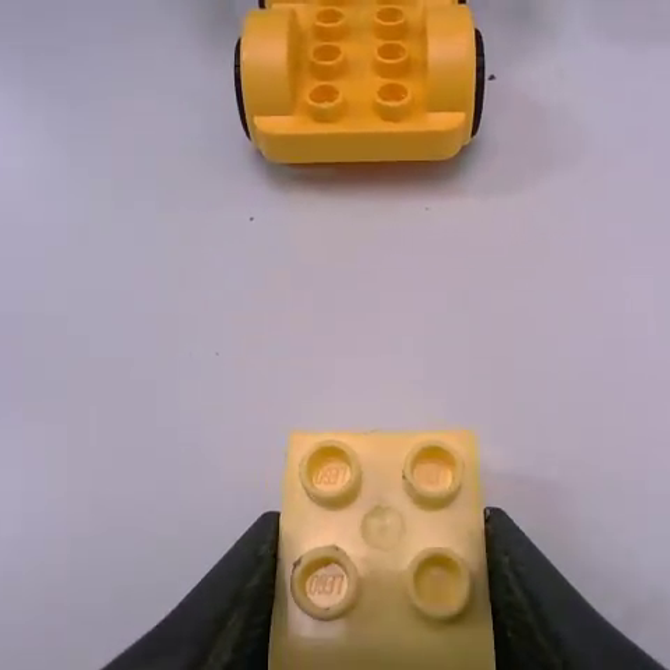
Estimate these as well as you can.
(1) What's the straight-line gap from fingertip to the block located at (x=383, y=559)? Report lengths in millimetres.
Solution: ~13 millimetres.
